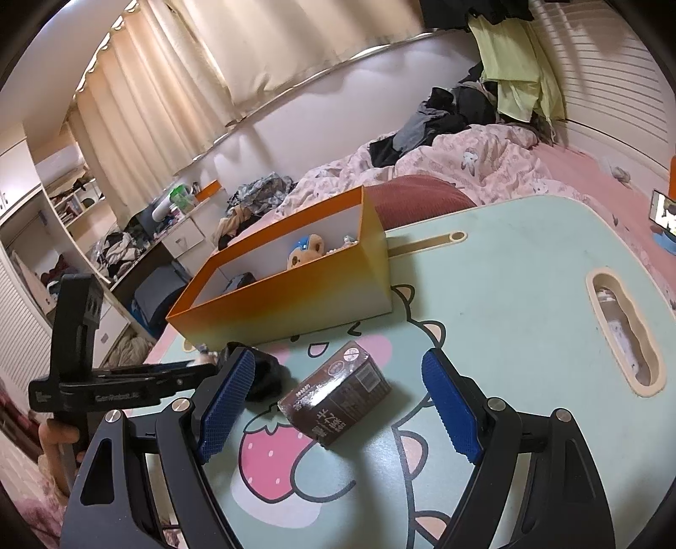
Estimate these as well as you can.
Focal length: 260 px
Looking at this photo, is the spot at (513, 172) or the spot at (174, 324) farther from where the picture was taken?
The spot at (513, 172).
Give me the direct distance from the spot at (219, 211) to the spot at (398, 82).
52.3 inches.
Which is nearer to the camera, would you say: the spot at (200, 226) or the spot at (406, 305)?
The spot at (406, 305).
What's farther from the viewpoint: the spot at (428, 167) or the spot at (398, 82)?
The spot at (398, 82).
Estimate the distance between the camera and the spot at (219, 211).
60.3 inches.
